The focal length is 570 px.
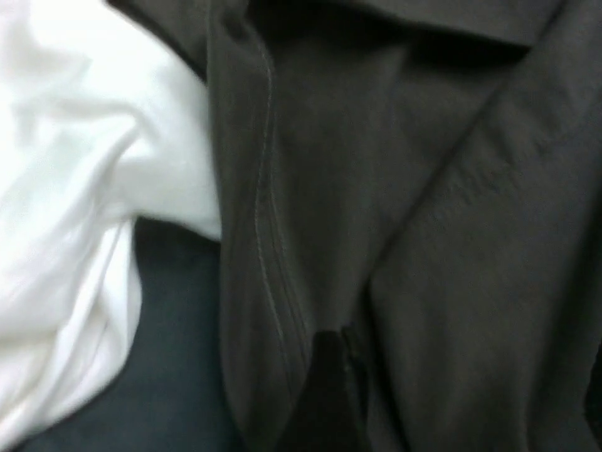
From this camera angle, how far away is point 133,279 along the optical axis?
0.520 feet

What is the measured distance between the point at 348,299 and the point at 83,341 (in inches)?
3.05

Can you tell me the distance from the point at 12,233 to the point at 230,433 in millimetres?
82

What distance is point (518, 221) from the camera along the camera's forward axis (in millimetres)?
195

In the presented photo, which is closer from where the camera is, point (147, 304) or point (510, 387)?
point (147, 304)

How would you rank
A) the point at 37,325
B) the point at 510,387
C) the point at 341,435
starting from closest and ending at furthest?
1. the point at 341,435
2. the point at 37,325
3. the point at 510,387

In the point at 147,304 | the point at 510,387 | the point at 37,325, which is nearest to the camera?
the point at 37,325

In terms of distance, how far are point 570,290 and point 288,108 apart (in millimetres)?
112

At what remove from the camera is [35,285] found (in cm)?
13.1

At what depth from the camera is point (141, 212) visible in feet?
0.516

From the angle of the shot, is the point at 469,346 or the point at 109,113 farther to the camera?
the point at 469,346

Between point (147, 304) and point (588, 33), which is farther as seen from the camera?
point (588, 33)

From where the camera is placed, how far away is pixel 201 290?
6.52 inches

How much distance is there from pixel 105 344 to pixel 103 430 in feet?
0.076

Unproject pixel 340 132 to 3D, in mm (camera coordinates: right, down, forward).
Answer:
(13, -30, 183)

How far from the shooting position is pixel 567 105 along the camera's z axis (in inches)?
7.99

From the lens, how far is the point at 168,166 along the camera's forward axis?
151 millimetres

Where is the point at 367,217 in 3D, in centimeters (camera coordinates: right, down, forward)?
(2.1, -0.3, 18.2)

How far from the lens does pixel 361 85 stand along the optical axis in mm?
188

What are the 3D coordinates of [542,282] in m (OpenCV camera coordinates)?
(0.081, 0.019, 0.195)

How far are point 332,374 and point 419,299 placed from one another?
0.096m

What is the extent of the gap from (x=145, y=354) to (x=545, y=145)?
148 millimetres

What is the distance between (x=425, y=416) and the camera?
18.0 centimetres
